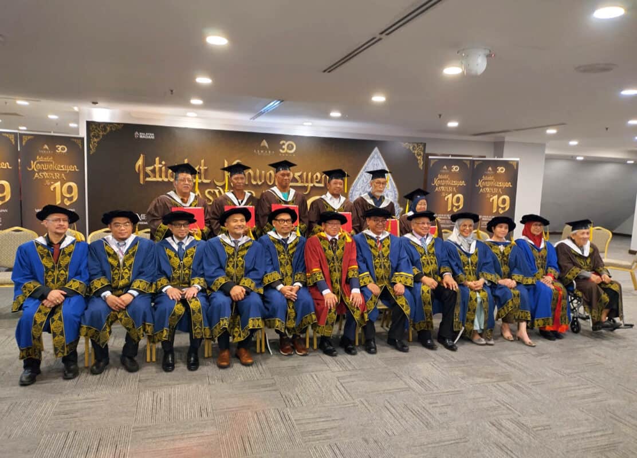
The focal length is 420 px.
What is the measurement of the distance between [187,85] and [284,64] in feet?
5.42

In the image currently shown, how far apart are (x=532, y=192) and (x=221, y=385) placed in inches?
356

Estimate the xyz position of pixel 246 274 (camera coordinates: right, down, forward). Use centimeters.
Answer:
(-62, 39, 355)

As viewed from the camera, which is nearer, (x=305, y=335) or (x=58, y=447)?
(x=58, y=447)

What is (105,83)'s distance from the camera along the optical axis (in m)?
4.97

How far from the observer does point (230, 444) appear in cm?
231

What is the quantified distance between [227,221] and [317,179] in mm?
4331

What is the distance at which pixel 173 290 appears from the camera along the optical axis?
3287 millimetres

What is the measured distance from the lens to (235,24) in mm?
2930

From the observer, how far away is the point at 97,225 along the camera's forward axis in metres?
6.78

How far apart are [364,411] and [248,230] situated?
6.46ft

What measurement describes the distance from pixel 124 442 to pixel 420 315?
2.59 m

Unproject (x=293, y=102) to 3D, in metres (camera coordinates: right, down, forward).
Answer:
(-0.36, -1.83, 6.01)

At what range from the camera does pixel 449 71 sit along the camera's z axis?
3990 millimetres

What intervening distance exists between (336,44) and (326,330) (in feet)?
7.75

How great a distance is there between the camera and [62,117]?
7.71m

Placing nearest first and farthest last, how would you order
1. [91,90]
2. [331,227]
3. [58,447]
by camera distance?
1. [58,447]
2. [331,227]
3. [91,90]

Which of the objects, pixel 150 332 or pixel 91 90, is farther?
pixel 91 90

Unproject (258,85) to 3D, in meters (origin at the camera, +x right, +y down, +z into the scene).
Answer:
(-0.69, -1.66, 4.78)

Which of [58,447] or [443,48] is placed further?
[443,48]

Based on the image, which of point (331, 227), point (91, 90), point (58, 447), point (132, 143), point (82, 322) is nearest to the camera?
point (58, 447)

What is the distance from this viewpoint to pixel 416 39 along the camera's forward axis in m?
3.12

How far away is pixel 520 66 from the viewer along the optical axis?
12.2 feet
